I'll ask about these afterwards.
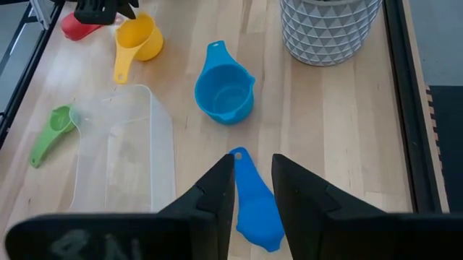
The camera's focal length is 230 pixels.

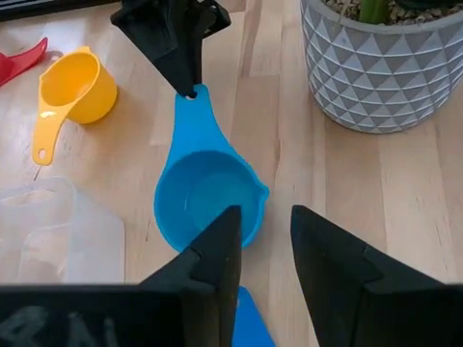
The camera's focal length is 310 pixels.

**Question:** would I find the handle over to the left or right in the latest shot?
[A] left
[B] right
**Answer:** [A] left

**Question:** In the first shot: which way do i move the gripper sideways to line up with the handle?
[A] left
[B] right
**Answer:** [A] left

